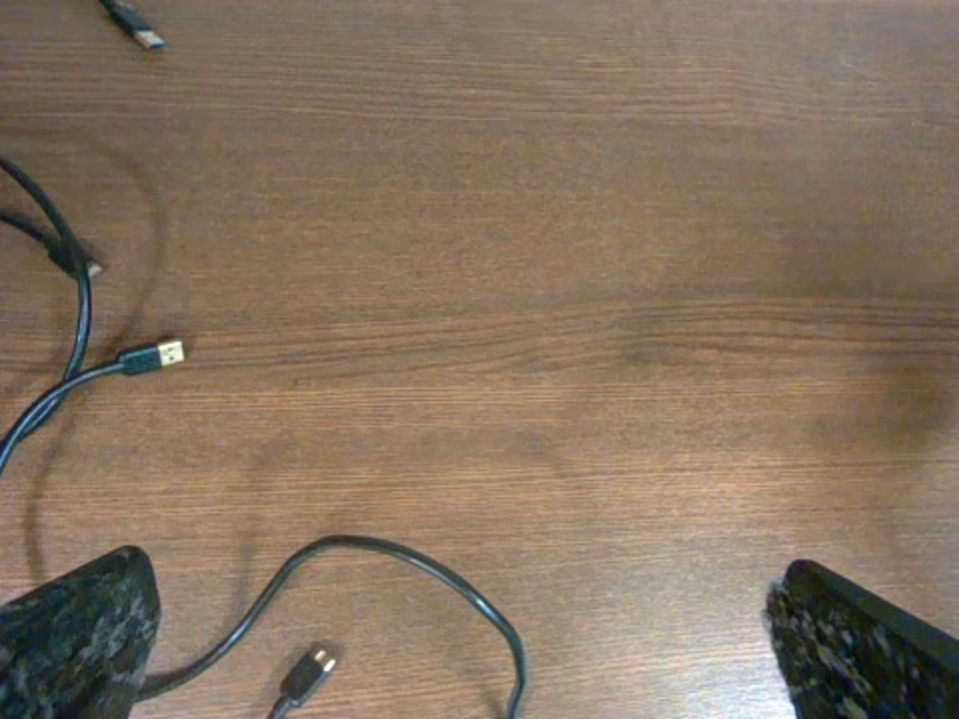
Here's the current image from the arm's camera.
Operator: Tool tip moves 0.2 m along its heading. Still short of the small plug near (150, 358) afterwards? Yes or no?
Robot: yes
Operator: hmm, the small plug near (150, 358)... left of my hand or right?
Robot: left
